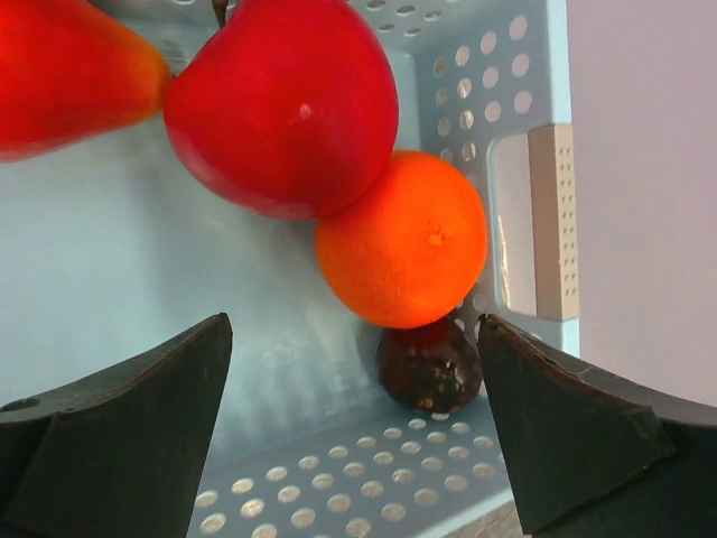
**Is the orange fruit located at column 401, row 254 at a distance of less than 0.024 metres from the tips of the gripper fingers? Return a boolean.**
False

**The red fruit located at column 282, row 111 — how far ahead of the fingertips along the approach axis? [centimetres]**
3.5 centimetres

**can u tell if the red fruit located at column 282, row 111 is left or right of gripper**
Left

